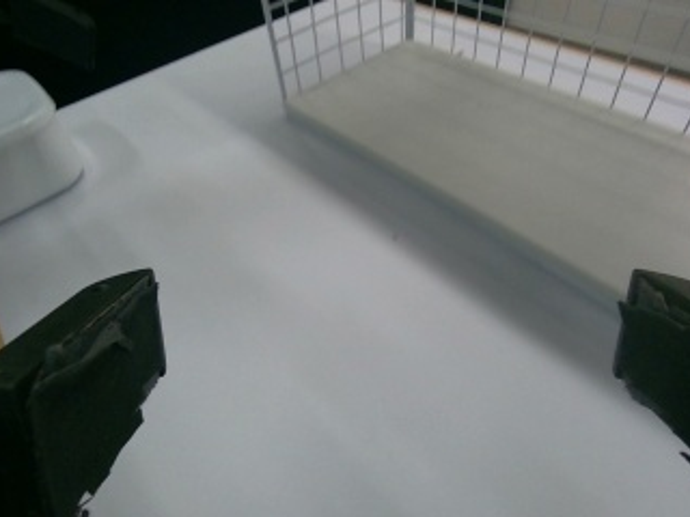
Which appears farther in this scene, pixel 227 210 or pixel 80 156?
pixel 80 156

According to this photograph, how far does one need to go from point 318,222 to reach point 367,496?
0.172 m

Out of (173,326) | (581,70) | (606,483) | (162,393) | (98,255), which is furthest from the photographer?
(581,70)

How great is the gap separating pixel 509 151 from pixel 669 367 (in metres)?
0.267

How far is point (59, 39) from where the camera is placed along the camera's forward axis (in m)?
0.230

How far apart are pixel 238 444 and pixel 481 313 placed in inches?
5.54

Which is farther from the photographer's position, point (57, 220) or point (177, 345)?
point (57, 220)

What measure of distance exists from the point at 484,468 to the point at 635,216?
17.1 cm

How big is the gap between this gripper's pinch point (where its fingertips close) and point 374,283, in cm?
16.2

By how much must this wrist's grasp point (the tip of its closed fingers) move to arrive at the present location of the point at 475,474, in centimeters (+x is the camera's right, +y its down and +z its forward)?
(4.7, 8.6, 8.7)

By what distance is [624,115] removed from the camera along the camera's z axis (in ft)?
1.091

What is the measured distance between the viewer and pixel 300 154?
36.8 centimetres

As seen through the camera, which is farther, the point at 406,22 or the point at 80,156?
the point at 406,22

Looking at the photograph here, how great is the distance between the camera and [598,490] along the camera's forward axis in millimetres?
190

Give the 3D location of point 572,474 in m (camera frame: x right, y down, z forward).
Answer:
(0.095, 0.091, 0.195)

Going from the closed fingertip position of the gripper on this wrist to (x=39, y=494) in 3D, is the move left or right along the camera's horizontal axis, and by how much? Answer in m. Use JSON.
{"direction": "left", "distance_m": 0.047}

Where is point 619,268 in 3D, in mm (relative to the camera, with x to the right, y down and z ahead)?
(144, 5, 244)

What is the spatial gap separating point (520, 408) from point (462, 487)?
0.046 metres

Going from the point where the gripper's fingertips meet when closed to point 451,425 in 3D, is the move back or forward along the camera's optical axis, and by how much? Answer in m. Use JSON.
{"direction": "forward", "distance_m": 0.102}

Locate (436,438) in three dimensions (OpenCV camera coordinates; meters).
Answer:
(0.041, 0.081, 0.211)

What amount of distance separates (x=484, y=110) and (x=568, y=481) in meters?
0.262

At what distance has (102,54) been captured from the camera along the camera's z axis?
86.2cm

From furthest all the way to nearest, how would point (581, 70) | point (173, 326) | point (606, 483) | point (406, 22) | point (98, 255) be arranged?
point (406, 22) > point (581, 70) > point (98, 255) > point (173, 326) > point (606, 483)

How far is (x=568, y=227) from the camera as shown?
0.268 meters

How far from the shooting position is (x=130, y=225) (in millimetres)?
332

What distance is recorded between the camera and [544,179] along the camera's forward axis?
29.7 cm

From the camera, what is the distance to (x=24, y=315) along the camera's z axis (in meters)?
0.287
